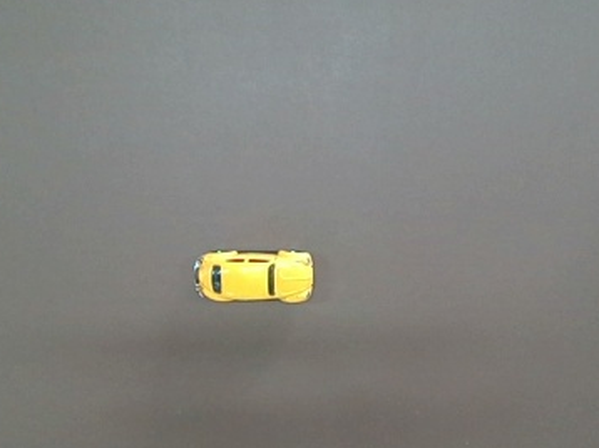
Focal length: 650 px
### To grasp the yellow beetle car, what opening width is needed? Tell me briefly.
Around 4.4cm, I'd say.

### Let me know the length of the yellow beetle car. Tell me briefly.
Looks like 10.8cm.

